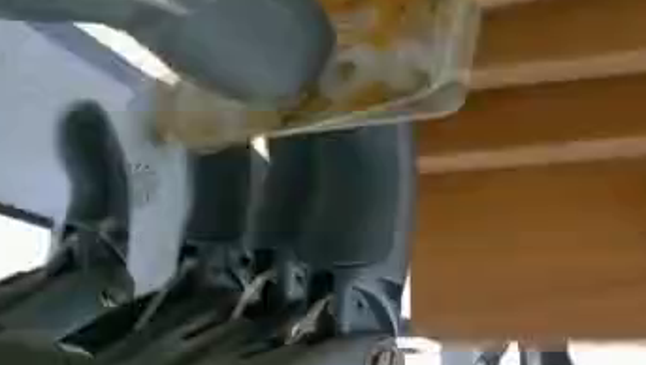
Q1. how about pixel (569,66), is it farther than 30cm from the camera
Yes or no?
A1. No

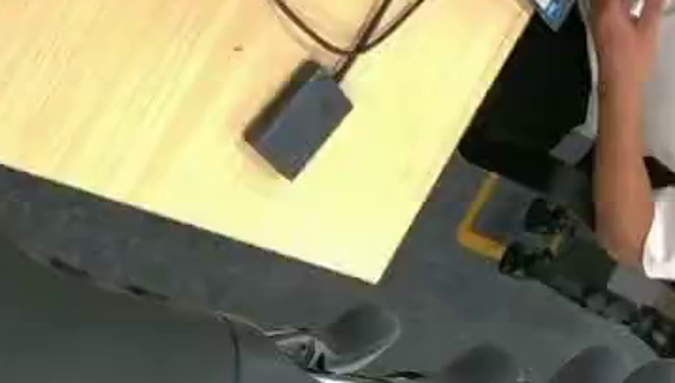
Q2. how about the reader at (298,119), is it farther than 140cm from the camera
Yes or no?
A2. No

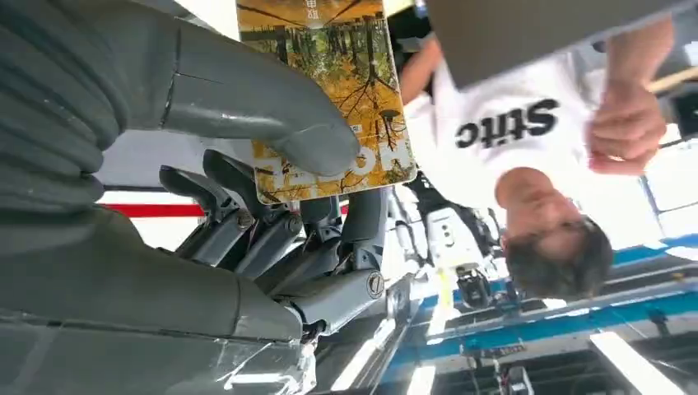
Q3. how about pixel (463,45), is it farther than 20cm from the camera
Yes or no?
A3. Yes

